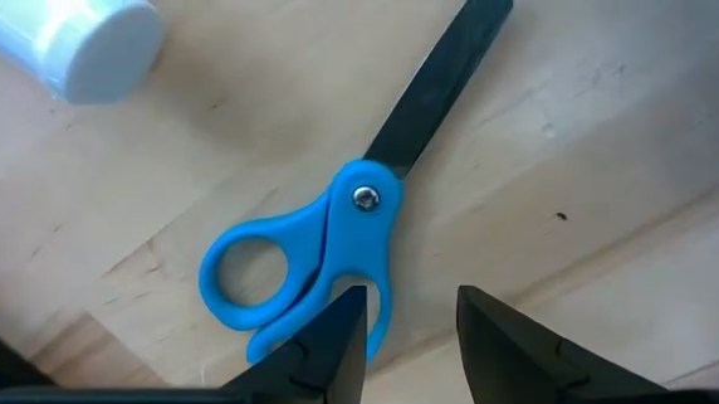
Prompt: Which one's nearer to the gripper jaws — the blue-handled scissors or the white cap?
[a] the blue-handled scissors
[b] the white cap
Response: [a]

